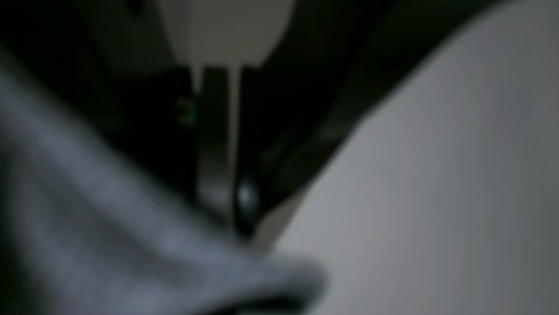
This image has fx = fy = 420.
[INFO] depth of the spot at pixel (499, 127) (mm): 253
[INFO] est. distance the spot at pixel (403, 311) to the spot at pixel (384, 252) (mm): 26
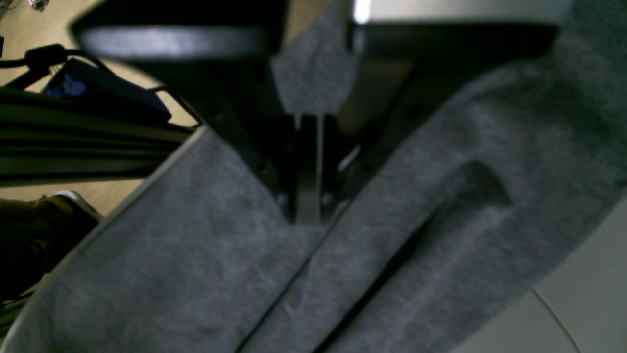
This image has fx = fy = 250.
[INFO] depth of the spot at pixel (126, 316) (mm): 172
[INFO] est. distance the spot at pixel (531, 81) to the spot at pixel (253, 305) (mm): 187
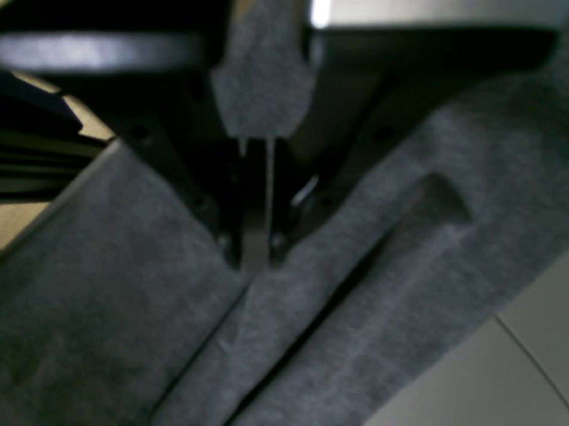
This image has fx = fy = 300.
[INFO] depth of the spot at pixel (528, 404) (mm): 156
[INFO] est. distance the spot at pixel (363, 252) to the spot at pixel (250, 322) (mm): 63
